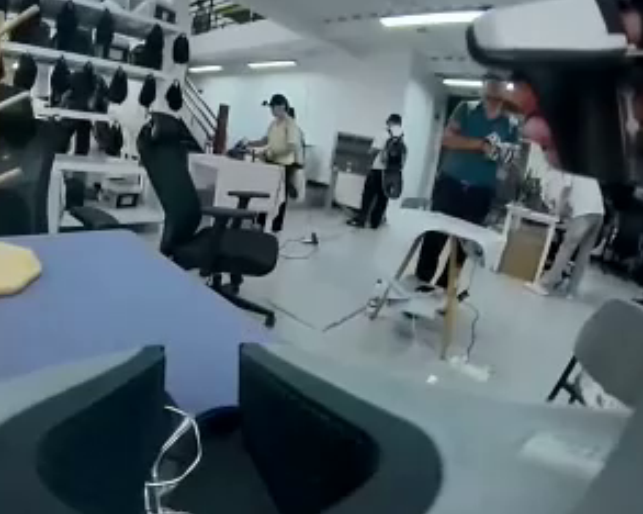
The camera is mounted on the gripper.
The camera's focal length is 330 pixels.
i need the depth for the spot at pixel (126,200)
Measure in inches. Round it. ~102 inches
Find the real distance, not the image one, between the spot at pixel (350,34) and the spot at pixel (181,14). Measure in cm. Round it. ~252 centimetres
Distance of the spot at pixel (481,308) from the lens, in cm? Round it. ~297 centimetres
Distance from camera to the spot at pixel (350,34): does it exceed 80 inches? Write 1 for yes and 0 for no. 1
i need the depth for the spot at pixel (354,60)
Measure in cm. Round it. ~489 centimetres
